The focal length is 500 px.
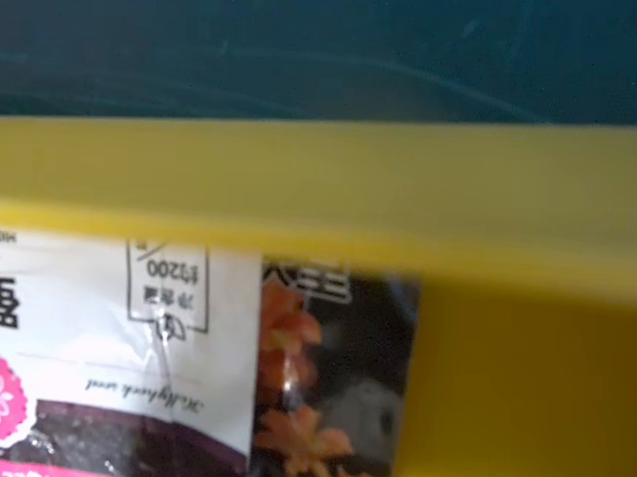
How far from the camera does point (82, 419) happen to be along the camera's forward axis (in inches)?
3.30

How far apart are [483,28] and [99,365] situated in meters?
0.074

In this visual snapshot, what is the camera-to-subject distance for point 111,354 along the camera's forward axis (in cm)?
8.0

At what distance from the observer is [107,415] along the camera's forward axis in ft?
0.274

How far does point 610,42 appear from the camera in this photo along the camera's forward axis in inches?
3.02

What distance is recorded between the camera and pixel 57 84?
0.089m

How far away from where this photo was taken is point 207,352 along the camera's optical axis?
81mm

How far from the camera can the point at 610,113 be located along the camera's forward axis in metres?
0.079

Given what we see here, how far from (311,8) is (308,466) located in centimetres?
6.9

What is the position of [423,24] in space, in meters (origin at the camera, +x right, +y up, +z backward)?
(0.013, 0.027, -0.079)

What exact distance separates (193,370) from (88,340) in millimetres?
19

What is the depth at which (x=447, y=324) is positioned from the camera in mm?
87

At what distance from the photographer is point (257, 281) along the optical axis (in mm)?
78

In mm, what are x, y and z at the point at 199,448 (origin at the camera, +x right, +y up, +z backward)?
(-21, -35, -86)

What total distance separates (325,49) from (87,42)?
0.141 feet

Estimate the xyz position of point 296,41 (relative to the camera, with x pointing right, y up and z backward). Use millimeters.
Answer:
(-4, 28, -82)
